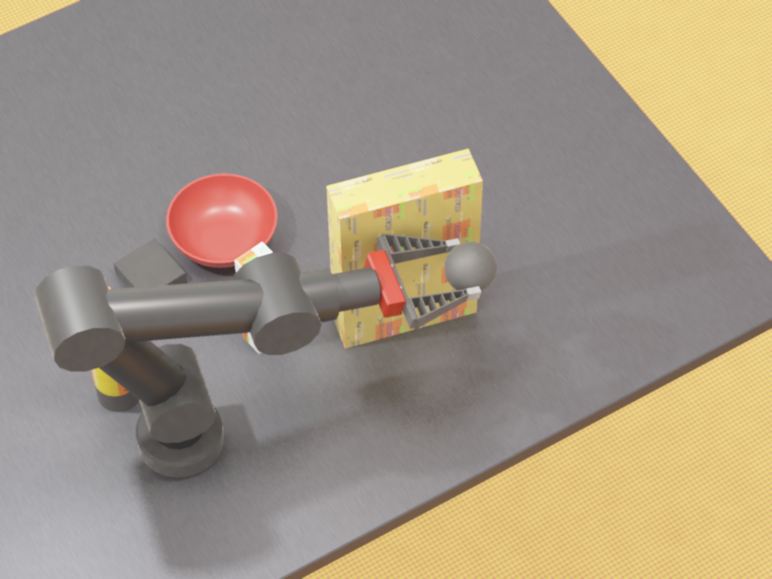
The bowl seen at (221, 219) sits 3.12 meters from the camera.
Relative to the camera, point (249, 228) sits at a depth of 3.11 meters.
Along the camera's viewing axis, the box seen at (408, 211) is 2.80 meters out.
